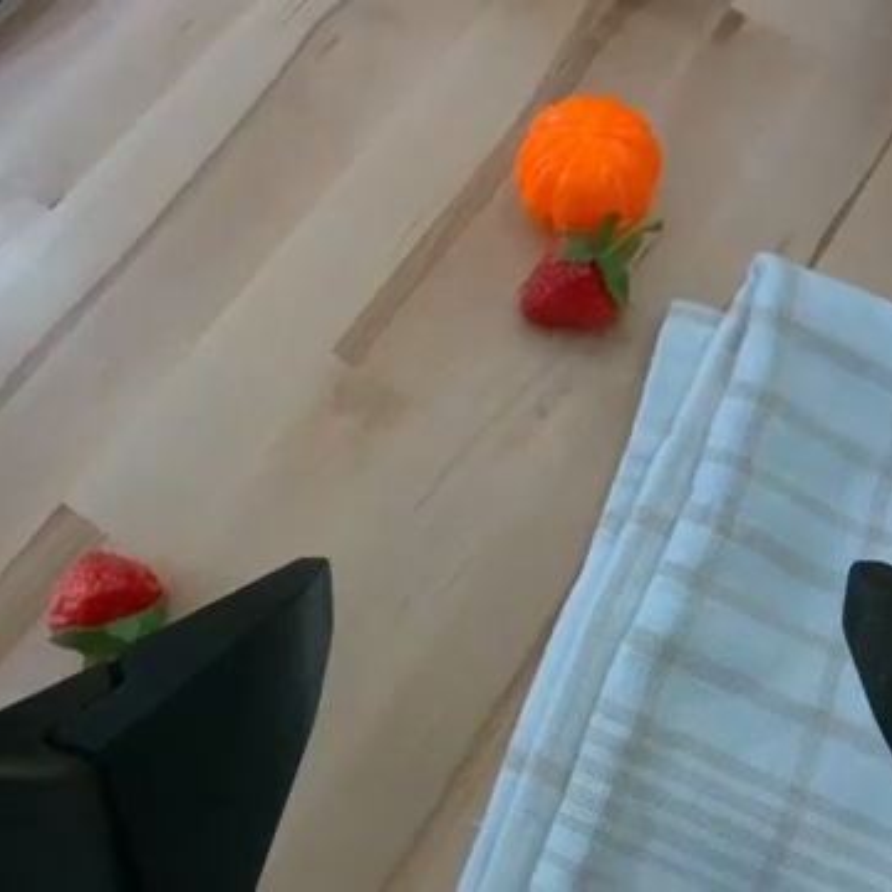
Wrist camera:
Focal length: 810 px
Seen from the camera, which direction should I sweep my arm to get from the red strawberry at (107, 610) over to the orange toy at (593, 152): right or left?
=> right
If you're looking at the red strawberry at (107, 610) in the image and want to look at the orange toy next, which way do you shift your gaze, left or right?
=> right
